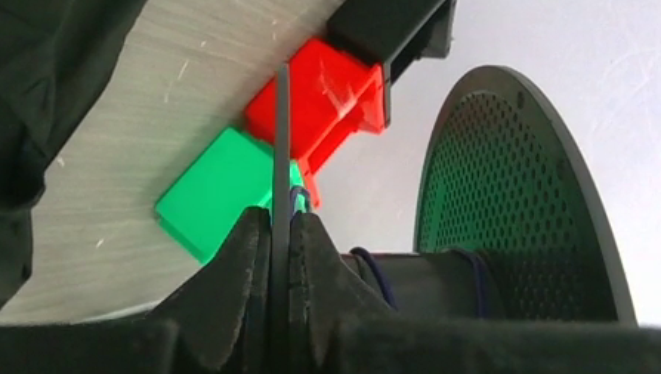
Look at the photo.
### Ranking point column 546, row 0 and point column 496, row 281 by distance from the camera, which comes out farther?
point column 546, row 0

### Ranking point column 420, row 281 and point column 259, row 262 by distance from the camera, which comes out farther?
point column 420, row 281

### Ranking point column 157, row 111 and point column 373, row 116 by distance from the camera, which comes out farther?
point column 373, row 116

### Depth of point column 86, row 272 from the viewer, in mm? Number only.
548

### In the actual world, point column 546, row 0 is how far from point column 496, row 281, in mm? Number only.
688

